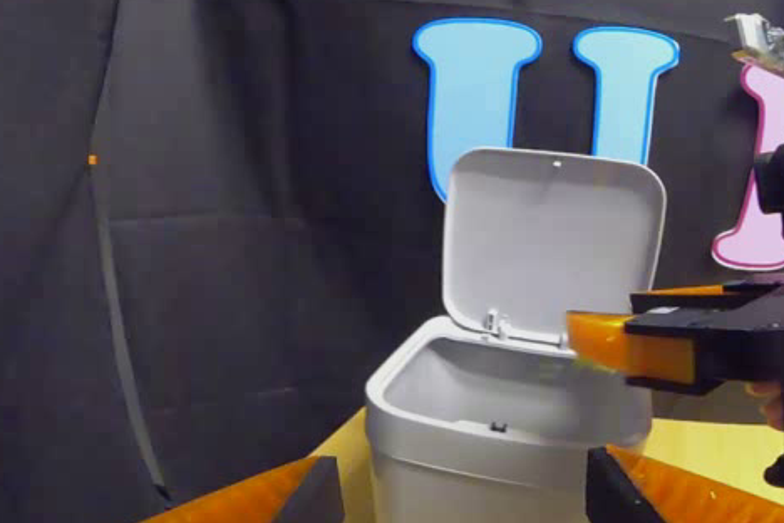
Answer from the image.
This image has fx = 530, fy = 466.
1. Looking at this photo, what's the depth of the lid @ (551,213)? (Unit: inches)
18.8
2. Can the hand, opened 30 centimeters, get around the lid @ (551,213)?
yes
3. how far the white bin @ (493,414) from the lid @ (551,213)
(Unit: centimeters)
27.8
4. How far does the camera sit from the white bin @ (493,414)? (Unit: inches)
21.9
